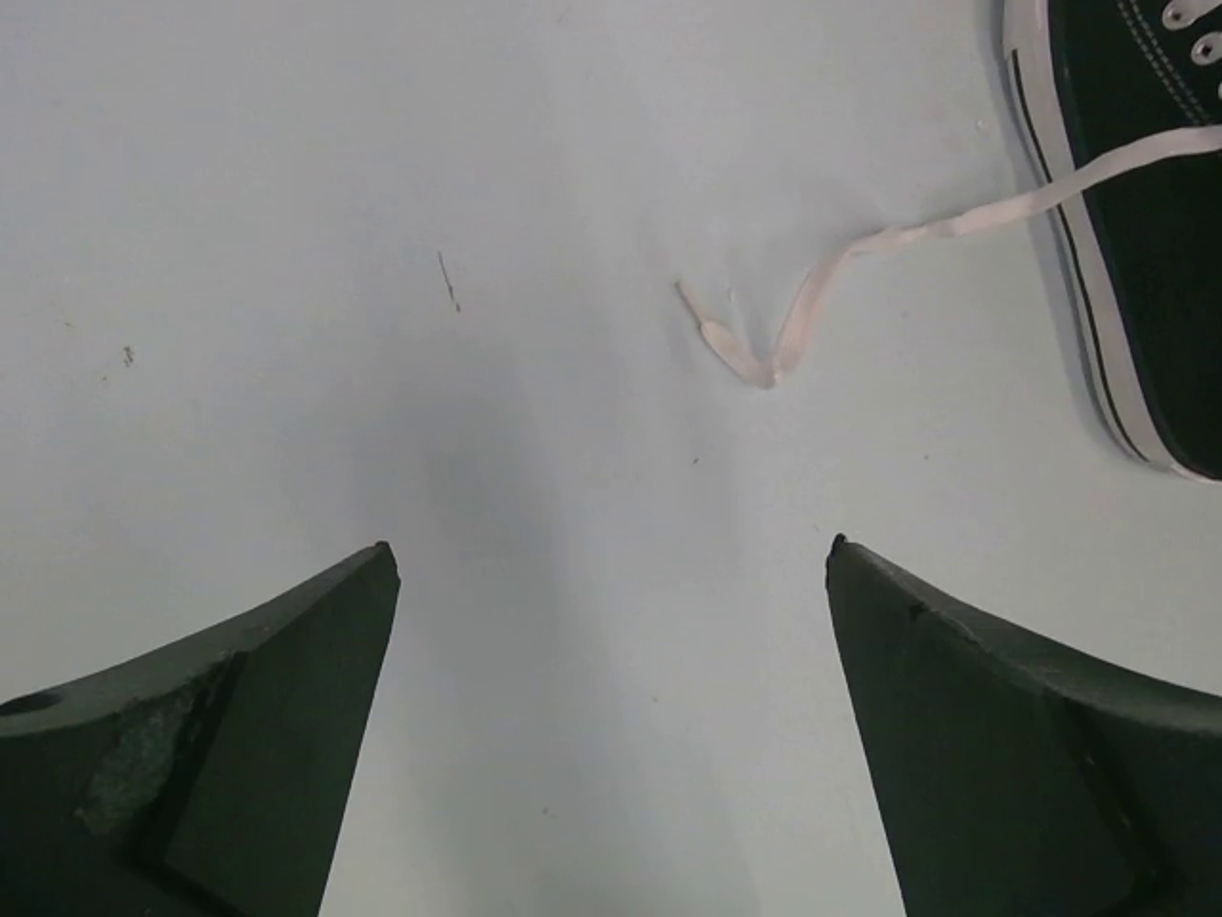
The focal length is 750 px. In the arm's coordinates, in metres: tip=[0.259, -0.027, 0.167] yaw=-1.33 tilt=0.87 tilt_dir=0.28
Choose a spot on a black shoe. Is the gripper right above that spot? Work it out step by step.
Black shoe: at (1110, 75)
Where the gripper would land: (631, 503)
Offset right in the image ≈ 0.171 m
Offset up in the image ≈ 0.153 m
Image right, in the arm's axes = (cos(yaw), sin(yaw)) = (cos(-1.33), sin(-1.33)) = (0.238, -0.971)
Image up, in the arm's axes = (-sin(yaw), cos(yaw)) = (0.971, 0.238)
Move = offset right × image right + offset up × image up = 0.171 × (0.238, -0.971) + 0.153 × (0.971, 0.238) = (0.189, -0.130) m
New position = tip + move = (0.259, -0.027) + (0.189, -0.130) = (0.448, -0.157) m
Distance to move = √(0.189² + (-0.130)²) = 0.229 m
Lined up (within 0.02 m)? 0.229 ≥ 0.02, so no
